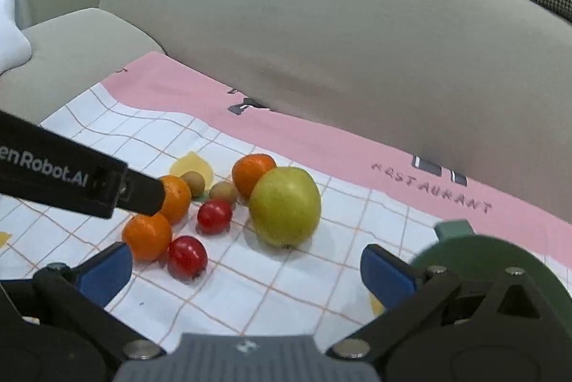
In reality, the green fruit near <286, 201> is 2.4 in wide.
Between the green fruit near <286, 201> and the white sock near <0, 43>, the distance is 18.6 in.
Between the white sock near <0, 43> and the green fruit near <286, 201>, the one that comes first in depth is the green fruit.
